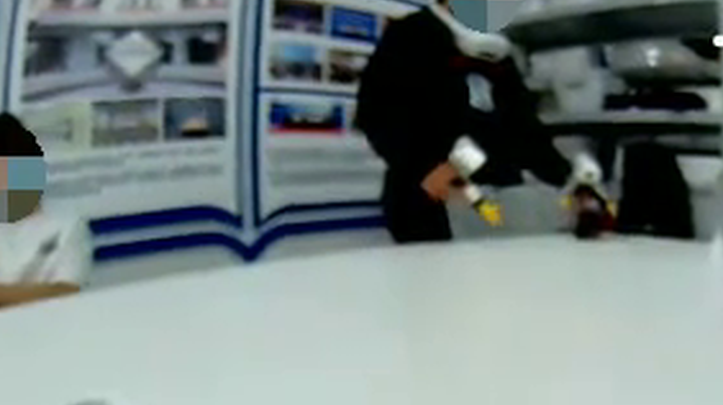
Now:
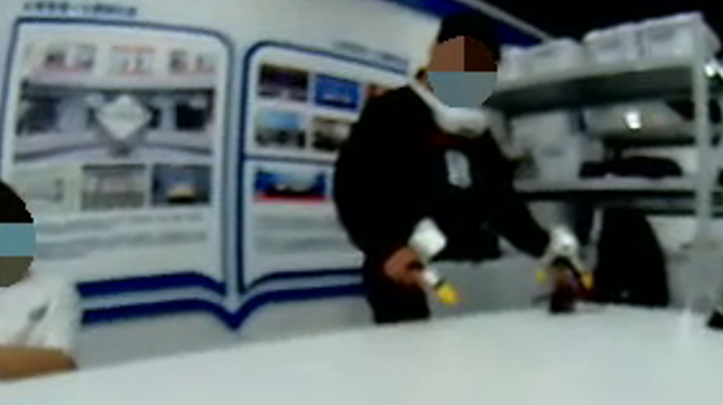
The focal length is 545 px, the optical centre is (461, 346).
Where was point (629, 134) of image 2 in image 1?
[649, 72]
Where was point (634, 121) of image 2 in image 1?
[654, 59]
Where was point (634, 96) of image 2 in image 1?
[655, 32]
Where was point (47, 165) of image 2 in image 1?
[56, 104]
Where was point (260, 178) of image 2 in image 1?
[275, 110]
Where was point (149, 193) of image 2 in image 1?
[162, 128]
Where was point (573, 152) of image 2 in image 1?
[595, 84]
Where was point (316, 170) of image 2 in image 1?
[333, 102]
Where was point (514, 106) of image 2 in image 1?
[532, 41]
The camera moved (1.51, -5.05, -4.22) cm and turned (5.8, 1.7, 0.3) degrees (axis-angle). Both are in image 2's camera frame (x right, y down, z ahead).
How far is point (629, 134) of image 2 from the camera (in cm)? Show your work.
In image 1: (649, 72)
Lens distortion: too large to triangulate
Depth by eye ≈ 383.7 cm
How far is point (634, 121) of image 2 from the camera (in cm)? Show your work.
In image 1: (654, 59)
Lens distortion: too large to triangulate
Depth by eye ≈ 382.6 cm
